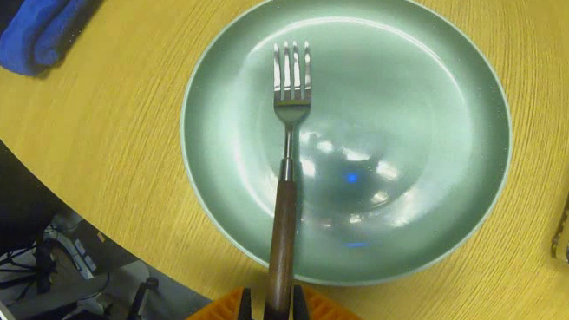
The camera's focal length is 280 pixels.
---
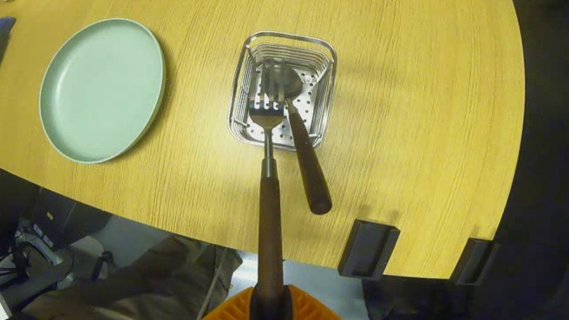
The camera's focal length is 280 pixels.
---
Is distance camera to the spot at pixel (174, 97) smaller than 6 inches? no
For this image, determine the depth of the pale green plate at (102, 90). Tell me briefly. Estimated at 12.5 inches.
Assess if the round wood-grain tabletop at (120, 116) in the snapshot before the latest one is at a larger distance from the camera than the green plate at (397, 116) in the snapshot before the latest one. yes
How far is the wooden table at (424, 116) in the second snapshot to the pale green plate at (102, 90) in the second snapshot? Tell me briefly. They're about 16.3 inches apart.
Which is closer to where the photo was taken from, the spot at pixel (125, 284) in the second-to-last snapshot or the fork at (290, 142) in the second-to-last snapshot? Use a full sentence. The fork at (290, 142) in the second-to-last snapshot is nearer the lens.
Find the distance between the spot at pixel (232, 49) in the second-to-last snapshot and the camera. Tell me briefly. Roughly 7.3 inches from the viewpoint.
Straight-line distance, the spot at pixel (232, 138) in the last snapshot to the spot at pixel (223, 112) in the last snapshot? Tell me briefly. I get 1.4 inches.
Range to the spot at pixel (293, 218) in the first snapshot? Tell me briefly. Looks like 6.2 inches.
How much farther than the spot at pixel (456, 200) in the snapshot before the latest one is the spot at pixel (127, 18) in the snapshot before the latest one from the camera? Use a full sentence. The spot at pixel (127, 18) in the snapshot before the latest one sits 3.1 inches further back.
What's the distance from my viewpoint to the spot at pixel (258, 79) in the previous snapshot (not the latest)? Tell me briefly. About 7.8 inches from the camera.
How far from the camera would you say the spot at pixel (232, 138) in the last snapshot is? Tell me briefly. Roughly 12.6 inches from the viewpoint.
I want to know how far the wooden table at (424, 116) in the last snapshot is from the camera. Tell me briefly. It's about 12.2 inches away.
